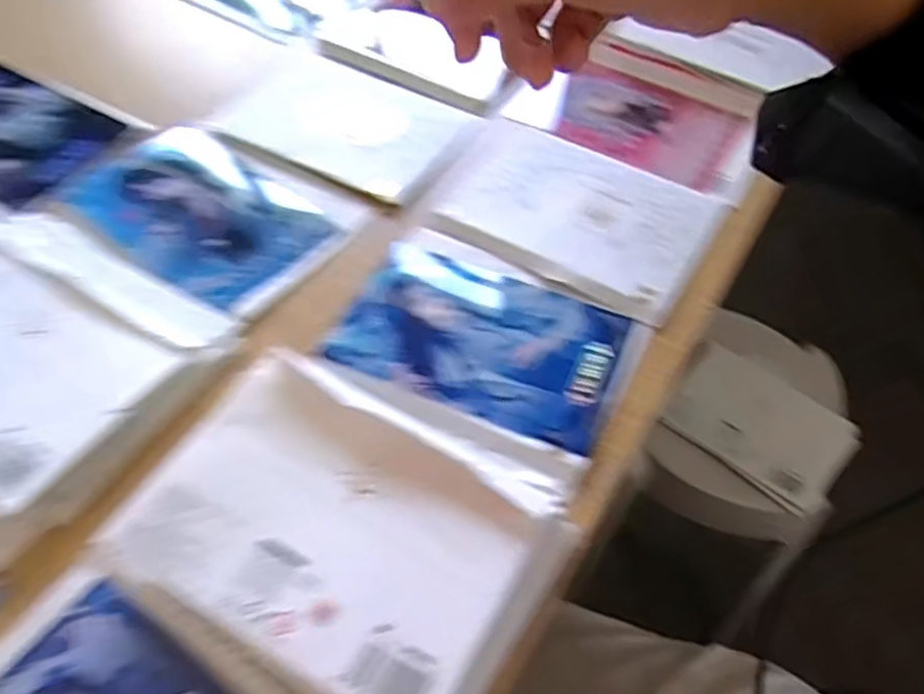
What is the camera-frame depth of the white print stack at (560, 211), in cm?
50.2
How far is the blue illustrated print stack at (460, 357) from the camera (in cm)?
43.0
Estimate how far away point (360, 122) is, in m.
0.547
